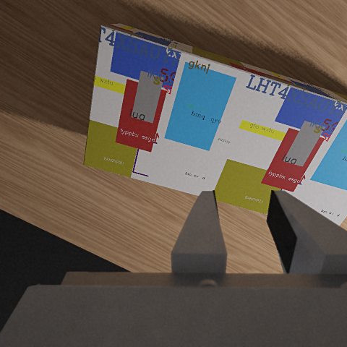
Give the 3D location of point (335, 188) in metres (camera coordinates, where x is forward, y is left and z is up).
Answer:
(0.220, -0.129, -0.012)

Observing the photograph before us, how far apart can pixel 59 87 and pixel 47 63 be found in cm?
2.1

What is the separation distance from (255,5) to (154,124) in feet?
0.39

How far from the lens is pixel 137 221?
319 millimetres

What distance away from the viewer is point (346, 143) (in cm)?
20.1

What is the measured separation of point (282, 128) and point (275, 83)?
0.108 ft

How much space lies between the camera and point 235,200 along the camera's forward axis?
23.2 cm

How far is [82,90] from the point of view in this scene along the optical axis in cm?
24.9

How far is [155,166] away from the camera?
0.22 meters

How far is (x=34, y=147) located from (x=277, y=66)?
0.783 ft

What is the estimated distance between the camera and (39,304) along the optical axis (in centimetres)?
6.1

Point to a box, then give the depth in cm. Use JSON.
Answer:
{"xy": [231, 127], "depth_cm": 20.2}

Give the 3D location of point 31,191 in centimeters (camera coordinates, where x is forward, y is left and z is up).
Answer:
(30.8, 15.4, -1.9)

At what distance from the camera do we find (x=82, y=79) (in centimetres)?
24.4

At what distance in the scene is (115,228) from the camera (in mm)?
326
